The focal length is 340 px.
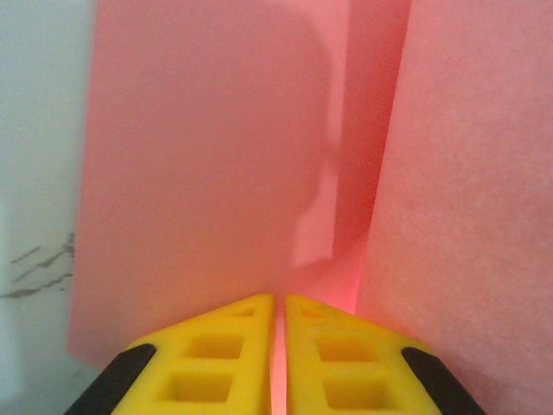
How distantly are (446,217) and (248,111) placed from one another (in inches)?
1.67

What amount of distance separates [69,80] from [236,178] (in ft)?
0.109

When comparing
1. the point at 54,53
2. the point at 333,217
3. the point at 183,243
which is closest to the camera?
the point at 54,53

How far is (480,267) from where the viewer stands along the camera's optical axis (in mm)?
56

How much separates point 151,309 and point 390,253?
5.2 centimetres

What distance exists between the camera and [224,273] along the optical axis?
76mm

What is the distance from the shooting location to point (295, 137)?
0.249 ft

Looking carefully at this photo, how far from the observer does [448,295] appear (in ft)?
0.202

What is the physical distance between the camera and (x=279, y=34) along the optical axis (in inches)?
2.60

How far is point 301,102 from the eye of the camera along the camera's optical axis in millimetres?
74

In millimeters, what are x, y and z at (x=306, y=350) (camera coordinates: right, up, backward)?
(6, -27, -63)

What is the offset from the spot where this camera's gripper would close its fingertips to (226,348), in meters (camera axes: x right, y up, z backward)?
(-0.011, 0.000, 0.024)

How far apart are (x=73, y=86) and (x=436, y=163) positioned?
0.062 meters

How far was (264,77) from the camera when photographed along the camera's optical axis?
6.7cm

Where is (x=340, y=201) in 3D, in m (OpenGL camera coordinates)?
(0.017, 0.001, -0.090)

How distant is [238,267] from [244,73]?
0.042 metres

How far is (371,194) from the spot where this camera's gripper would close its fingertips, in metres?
0.042

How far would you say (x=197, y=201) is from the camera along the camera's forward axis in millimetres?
67

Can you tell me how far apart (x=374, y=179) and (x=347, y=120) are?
2.1cm

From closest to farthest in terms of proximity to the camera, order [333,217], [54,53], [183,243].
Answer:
[54,53] < [183,243] < [333,217]

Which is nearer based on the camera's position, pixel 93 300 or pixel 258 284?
pixel 93 300

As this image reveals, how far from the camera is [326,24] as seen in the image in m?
0.071

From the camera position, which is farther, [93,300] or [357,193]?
[357,193]

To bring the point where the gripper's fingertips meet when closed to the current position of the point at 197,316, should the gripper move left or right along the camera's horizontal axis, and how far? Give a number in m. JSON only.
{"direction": "left", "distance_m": 0.018}

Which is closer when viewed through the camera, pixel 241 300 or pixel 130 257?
pixel 130 257

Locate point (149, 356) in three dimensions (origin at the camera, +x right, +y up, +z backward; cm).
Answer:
(-2.3, -2.7, -6.0)
